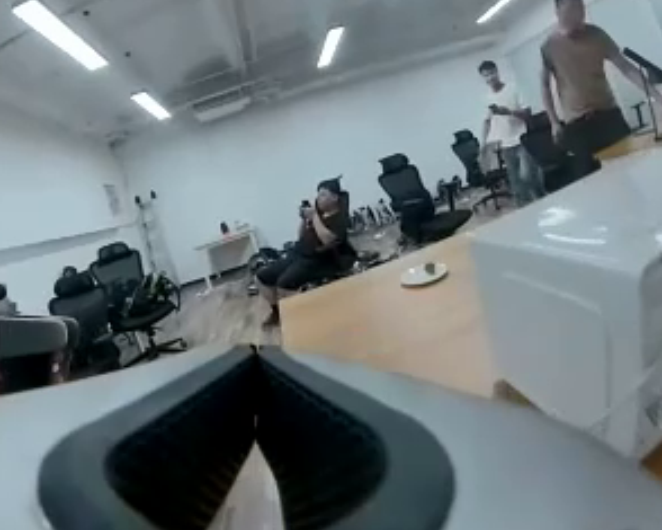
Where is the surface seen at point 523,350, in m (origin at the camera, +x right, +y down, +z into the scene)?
(0.269, 0.125, 0.471)

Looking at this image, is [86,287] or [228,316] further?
[228,316]

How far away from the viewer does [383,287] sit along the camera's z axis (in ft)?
3.89

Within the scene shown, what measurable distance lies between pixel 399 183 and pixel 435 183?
3.23 metres

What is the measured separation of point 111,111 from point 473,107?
6557 mm

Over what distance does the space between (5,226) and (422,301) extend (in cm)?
385.6

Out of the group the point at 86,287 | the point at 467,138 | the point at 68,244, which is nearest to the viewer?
the point at 86,287

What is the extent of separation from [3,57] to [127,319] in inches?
114.80

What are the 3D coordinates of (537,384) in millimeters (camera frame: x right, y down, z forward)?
(285, 171, 457)

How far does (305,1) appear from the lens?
12.516 feet

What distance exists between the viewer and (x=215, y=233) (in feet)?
19.09

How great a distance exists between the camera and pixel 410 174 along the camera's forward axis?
131.90 inches

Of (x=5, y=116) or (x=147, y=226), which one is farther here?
(x=147, y=226)

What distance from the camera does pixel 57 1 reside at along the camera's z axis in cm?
175.0

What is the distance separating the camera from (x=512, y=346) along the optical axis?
500 mm

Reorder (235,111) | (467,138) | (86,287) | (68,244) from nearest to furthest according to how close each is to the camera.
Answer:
(86,287), (68,244), (467,138), (235,111)

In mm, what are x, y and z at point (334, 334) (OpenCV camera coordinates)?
(11, 189, 944)

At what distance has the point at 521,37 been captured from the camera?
5.41 meters

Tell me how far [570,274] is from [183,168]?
607.7 centimetres

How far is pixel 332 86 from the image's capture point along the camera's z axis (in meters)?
5.47

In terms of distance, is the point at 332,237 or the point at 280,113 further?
the point at 280,113

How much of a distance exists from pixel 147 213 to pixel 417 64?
226.05 inches

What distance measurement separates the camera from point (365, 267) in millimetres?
3767
